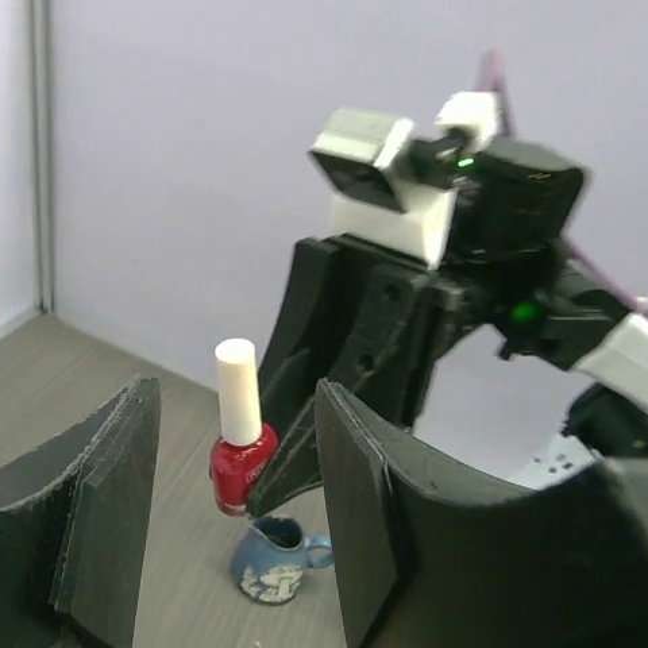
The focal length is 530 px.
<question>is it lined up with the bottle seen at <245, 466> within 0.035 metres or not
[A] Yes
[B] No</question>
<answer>[B] No</answer>
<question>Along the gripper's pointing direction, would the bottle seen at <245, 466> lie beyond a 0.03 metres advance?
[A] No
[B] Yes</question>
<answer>[A] No</answer>
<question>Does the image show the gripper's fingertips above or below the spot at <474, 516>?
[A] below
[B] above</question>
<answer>[B] above</answer>
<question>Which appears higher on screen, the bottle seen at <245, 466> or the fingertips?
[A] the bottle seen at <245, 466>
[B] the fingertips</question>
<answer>[B] the fingertips</answer>
